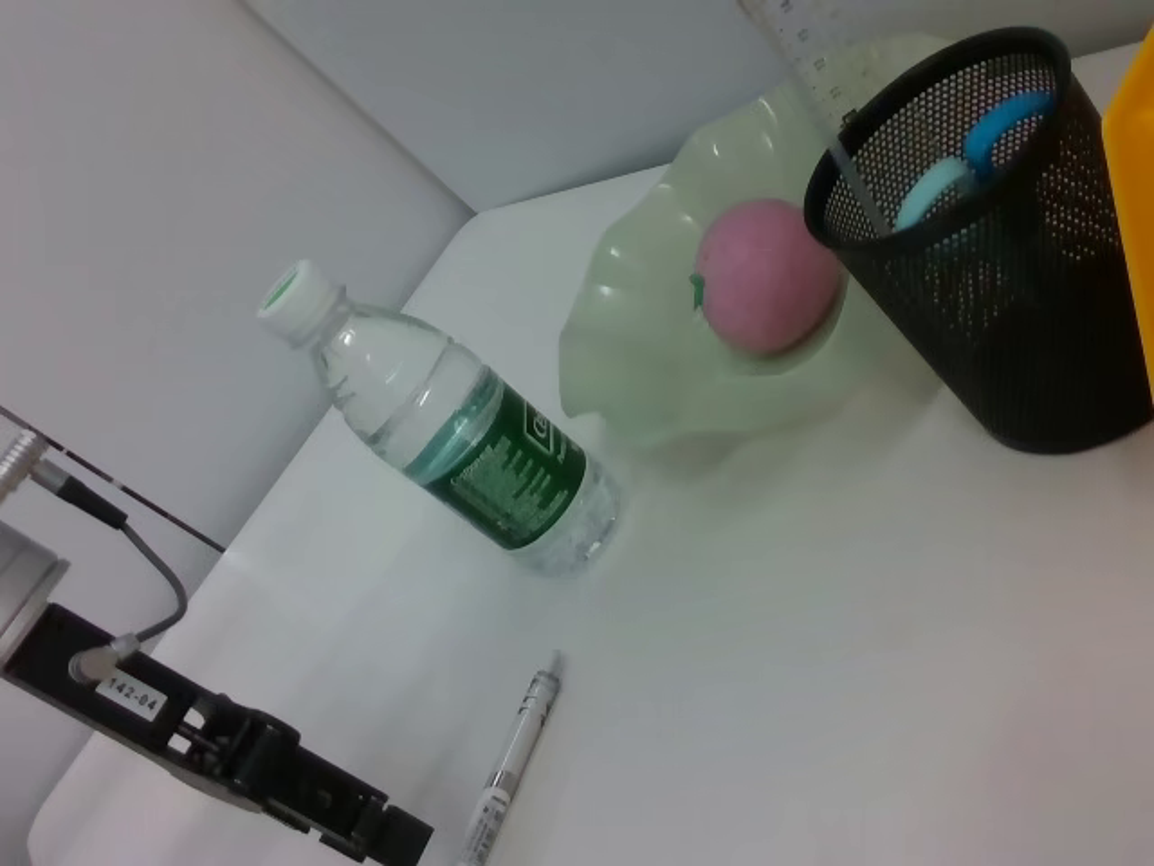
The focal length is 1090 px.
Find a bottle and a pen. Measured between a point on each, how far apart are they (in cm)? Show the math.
Bottle: at (435, 414), depth: about 44.8 cm
Pen: at (487, 821), depth: about 41.5 cm
Gap across the image: about 15.7 cm
Depth gap = 44.8 - 41.5 = 3.3 cm
Distance = sqrt(gap across the image^2 + depth gap^2) = sqrt(15.7^2 + 3.3^2) = 16.0 cm
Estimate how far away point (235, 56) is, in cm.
84.1
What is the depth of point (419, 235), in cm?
93.6
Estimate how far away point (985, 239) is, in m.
0.288
